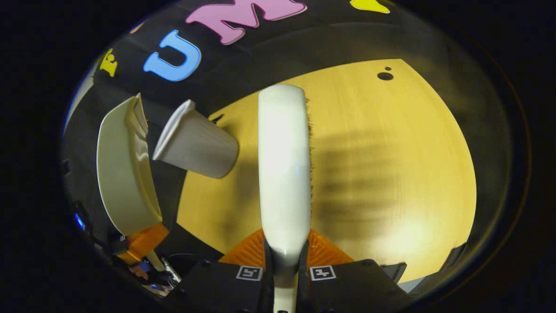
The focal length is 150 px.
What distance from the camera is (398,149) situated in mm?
240

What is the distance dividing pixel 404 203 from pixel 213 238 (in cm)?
54.3

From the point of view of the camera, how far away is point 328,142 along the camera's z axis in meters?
0.347

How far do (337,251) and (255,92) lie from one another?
0.776 metres

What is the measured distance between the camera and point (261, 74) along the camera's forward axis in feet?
1.939

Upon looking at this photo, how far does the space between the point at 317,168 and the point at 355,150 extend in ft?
0.321

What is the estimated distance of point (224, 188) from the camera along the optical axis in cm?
47.9

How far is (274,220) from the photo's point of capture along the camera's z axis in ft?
0.316

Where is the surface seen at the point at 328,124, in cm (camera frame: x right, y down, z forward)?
(13.1, -9.8, 37.3)

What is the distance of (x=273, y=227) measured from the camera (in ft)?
0.316

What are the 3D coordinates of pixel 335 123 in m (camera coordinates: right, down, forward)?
(0.147, -0.099, 0.361)

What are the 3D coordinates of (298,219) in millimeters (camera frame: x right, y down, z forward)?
(14, 50, 96)

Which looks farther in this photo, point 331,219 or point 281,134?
point 331,219

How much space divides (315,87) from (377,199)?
45.1 cm

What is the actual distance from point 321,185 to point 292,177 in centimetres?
23.3

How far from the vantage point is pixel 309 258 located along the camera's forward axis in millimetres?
80

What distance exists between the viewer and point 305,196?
0.324ft

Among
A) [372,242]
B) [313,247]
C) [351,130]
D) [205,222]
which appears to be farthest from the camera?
[205,222]

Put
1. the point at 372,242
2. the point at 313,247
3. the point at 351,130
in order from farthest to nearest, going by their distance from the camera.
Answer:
1. the point at 351,130
2. the point at 372,242
3. the point at 313,247

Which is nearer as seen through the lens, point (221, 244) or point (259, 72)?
point (221, 244)

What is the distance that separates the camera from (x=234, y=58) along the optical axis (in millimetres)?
503

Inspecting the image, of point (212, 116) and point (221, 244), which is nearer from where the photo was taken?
point (221, 244)

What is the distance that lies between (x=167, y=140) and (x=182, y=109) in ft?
0.628
